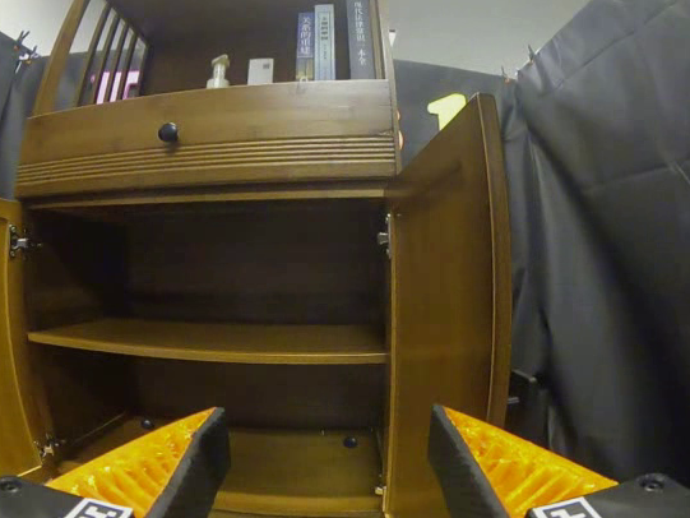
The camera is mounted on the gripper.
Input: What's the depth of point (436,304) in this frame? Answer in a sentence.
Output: Point (436,304) has a depth from the camera of 30 cm.
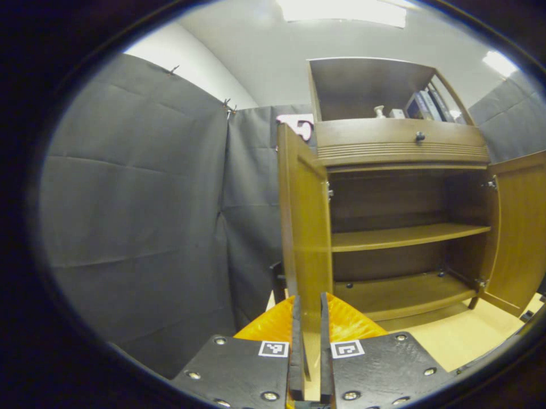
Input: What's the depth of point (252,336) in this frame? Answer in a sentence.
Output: Point (252,336) has a depth from the camera of 7 cm.
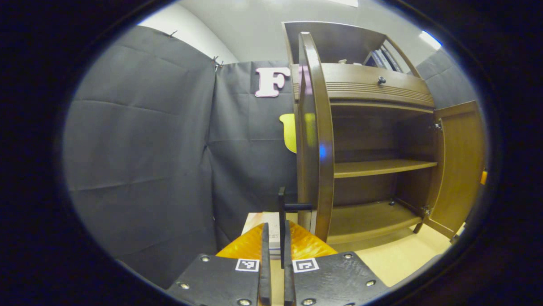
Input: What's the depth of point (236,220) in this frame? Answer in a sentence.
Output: Point (236,220) has a depth from the camera of 101 cm.
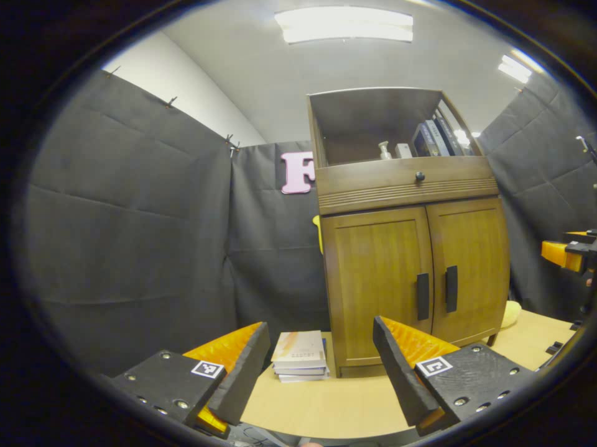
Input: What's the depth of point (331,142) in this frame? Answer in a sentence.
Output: Point (331,142) has a depth from the camera of 106 cm.
